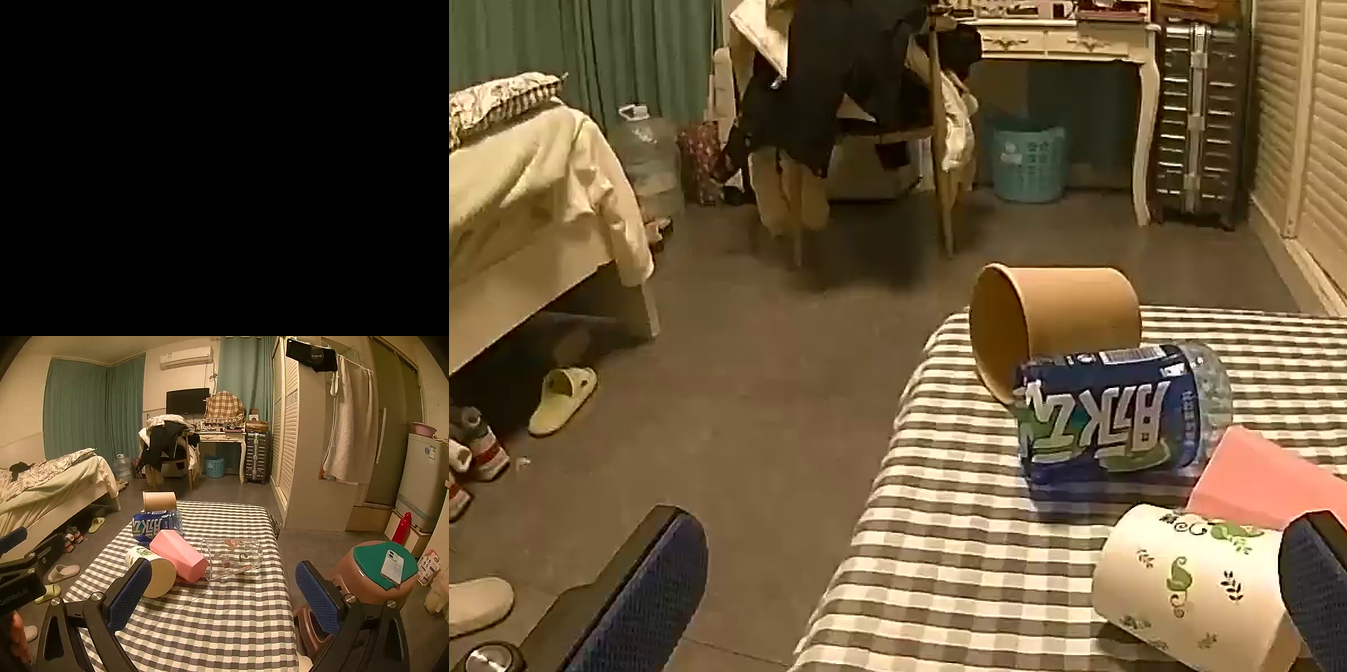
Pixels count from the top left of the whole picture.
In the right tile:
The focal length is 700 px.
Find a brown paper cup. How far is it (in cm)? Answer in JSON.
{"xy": [1052, 323], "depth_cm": 41.1}
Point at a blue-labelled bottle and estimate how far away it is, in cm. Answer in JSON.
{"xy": [1121, 425], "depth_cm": 34.1}
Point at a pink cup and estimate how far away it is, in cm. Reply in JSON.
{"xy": [1290, 488], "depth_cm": 27.1}
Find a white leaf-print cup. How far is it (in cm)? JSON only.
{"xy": [1188, 601], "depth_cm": 22.8}
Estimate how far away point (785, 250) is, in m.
2.180
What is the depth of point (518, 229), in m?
1.108
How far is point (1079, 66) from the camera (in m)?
2.514
